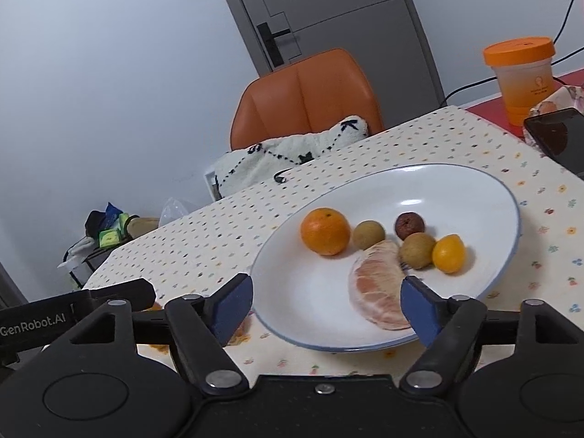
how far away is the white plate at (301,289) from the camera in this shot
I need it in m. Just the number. 0.269
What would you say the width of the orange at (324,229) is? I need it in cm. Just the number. 4.3
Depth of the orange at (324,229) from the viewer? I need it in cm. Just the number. 28.5
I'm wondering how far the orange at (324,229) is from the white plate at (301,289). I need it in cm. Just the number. 5.3
